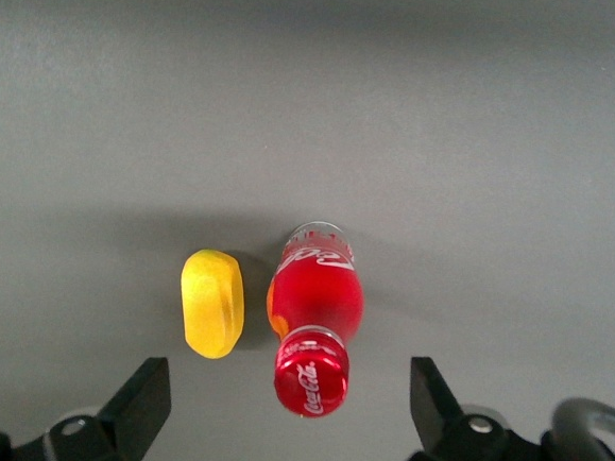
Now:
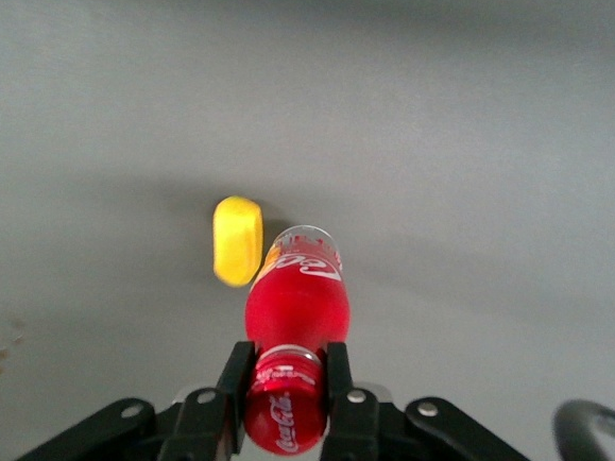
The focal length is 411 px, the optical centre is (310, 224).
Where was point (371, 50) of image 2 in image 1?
[359, 66]
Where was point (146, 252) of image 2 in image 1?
[104, 322]
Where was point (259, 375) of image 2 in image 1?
moved
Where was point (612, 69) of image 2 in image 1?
out of view
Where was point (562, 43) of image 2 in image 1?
[583, 44]
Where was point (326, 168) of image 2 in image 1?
[315, 208]
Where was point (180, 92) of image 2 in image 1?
[134, 130]
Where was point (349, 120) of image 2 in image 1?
[339, 150]
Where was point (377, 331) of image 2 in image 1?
[390, 399]
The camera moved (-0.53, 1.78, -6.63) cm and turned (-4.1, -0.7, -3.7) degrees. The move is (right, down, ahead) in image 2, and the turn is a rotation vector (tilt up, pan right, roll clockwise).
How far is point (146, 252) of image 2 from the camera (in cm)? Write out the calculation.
Match in image 1: (104, 322)
Lens distortion: small
With the camera's turn undone = (104, 322) rotated by (4.1, 0.7, 3.7) degrees = (108, 278)
Disparity in x = 108 - 146 = -38 px
Pixels from centre = 108 - 310 = -202 px
Depth = (focal length * move right - pixels from centre * move ahead) / disparity = (411 * (-0.53) - (-202) * (-6.63)) / (-38) = (-217.83 - 1339.26) / (-38) = -1557.09 / (-38) = 41.0 cm
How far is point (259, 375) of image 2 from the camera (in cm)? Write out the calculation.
Match in image 1: it moved, so can't triangulate
Depth by eye ~ 12.5 cm
